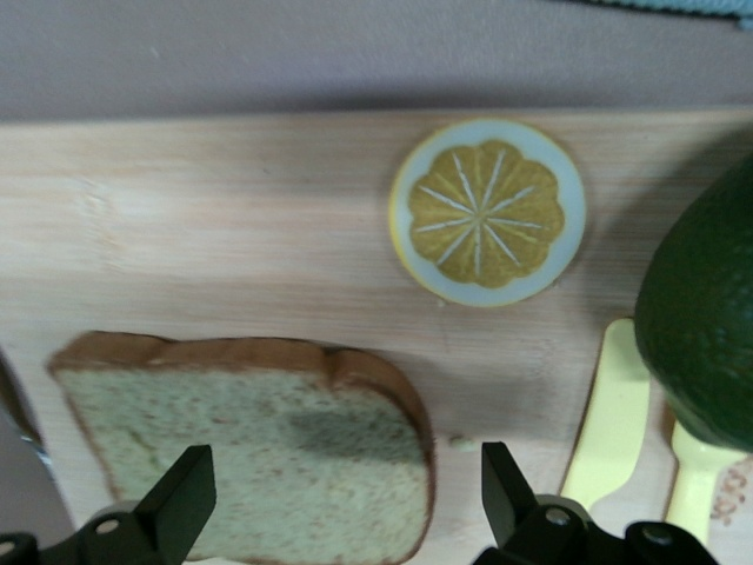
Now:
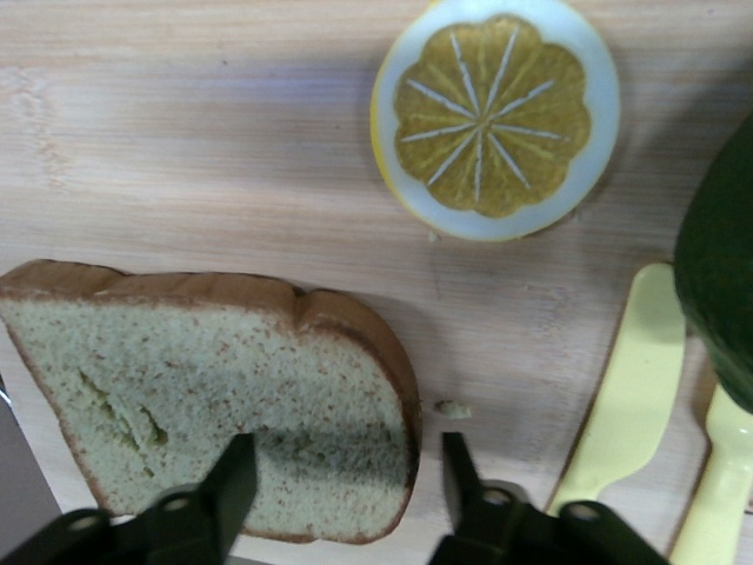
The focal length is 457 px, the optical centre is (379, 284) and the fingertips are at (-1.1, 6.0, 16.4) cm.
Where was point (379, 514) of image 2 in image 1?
[402, 541]
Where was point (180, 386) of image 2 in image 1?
[225, 439]
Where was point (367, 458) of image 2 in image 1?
[391, 491]
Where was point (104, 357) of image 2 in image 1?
[155, 416]
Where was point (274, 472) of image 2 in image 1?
[308, 509]
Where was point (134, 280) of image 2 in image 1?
[181, 348]
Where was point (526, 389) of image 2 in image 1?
[523, 423]
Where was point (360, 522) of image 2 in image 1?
[385, 548]
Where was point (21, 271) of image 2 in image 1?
[79, 344]
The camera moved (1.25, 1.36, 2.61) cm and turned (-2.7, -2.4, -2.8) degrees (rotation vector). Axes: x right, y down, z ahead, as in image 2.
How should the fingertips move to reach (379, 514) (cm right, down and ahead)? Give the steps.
Same point in image 1: (402, 541)
Lens distortion: small
Without the rotation = (402, 541) rotated by (2.7, 2.4, 2.8) degrees = (409, 515)
Disparity in x = 409 - 379 = 30 px
Pixels from centre = 409 - 379 = 30 px
Depth = (focal length × move right - pixels from centre × move ahead) / disparity = (457 × 1.25 - 30 × 2.61) / 30 = (571.25 - 78.3) / 30 = 492.95 / 30 = 16.4 cm
Right of the camera = (x - centre x) × depth / focal length = (379 - 379) × 16.4 / 457 = 0.0 cm
Down from the camera = (y - centre y) × depth / focal length = (514 - 284) × 16.4 / 457 = 8.3 cm
From the fingertips = (right, down, depth) - fingertips = (0.0, 8.3, 16.4) - (-1.1, 6.0, 16.4) = (1.1, 2.3, 0.0) cm
Between the fingers? no
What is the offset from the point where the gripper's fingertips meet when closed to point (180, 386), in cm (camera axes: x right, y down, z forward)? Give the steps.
Same point in image 1: (225, 439)
Lens distortion: small
Without the rotation = (225, 439) rotated by (2.7, 2.4, 2.8) degrees = (241, 406)
Disparity in x = 241 - 180 = 61 px
Pixels from centre = 241 - 379 = -138 px
Depth = (focal length × move right - pixels from centre × move ahead) / disparity = (457 × 1.25 - (-138) × 2.61) / 61 = (571.25 - (-360.18)) / 61 = 931.43 / 61 = 15.3 cm
Right of the camera = (x - centre x) × depth / focal length = (180 - 379) × 15.3 / 457 = -6.7 cm
Down from the camera = (y - centre y) × depth / focal length = (386 - 284) × 15.3 / 457 = 3.4 cm
From the fingertips = (right, down, depth) - fingertips = (-6.7, 3.4, 15.3) - (-1.1, 6.0, 16.4) = (-5.6, -2.6, -1.1) cm
Between the fingers? no
